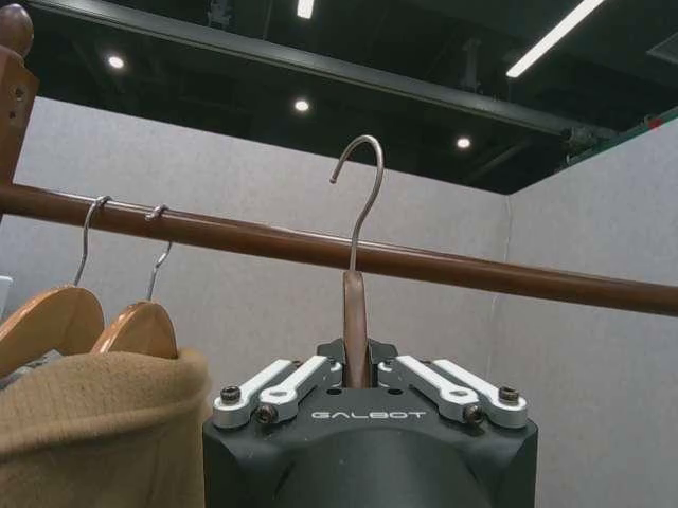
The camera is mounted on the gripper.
The spot at <146, 266> is at a depth of 80.1 centimetres.
Seen from the camera, of the spot at <261, 119> and the spot at <286, 307> the further one is the spot at <261, 119>.
A straight line from the spot at <444, 236> to the spot at <286, 307> would be 45.7 centimetres long.
Depth comparison of the spot at <46, 251> and the spot at <444, 236>: the farther is the spot at <444, 236>.
The depth of the spot at <329, 215> is 91.5 centimetres.
From where the picture was taken, the spot at <463, 212> is about 100.4 centimetres away.
